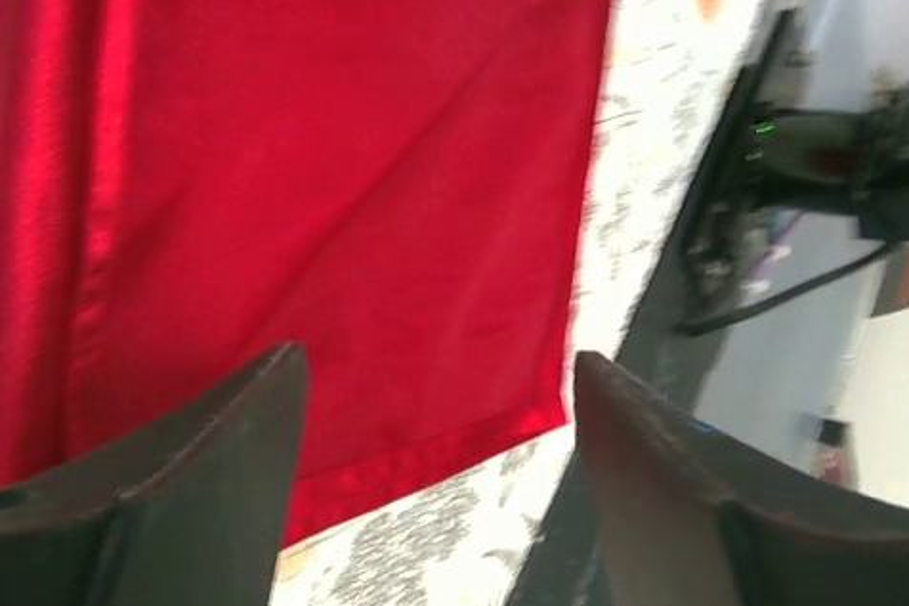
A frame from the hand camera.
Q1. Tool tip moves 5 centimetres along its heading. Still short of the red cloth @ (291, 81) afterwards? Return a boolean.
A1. True

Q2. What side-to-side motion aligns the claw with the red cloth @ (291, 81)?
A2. 3.8 centimetres left

